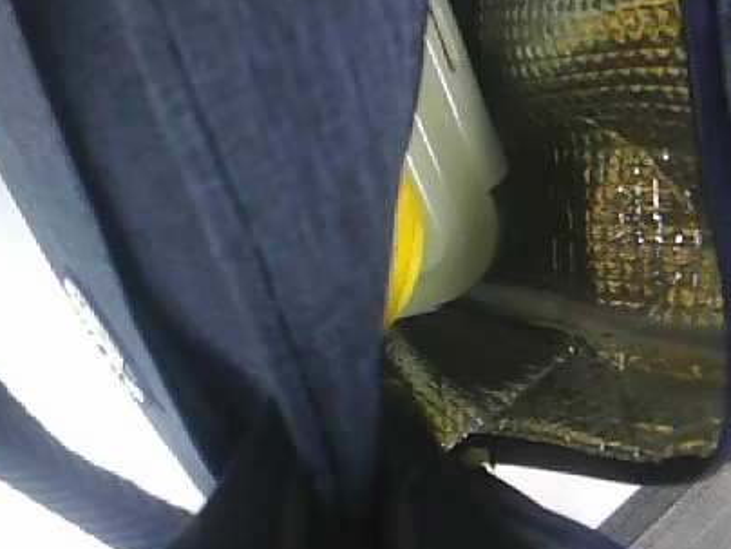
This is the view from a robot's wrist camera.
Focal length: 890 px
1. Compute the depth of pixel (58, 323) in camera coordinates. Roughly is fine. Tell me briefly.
Close to 22 centimeters.
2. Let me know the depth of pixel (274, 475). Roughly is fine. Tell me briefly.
It's 9 centimeters away.
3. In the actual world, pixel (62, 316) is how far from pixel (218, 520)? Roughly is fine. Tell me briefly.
Around 15 centimeters.
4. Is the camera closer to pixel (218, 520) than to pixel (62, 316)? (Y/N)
Y
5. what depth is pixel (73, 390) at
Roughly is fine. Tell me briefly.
Around 22 centimeters.
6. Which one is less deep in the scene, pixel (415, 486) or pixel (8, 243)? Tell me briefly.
Pixel (415, 486) is closest.
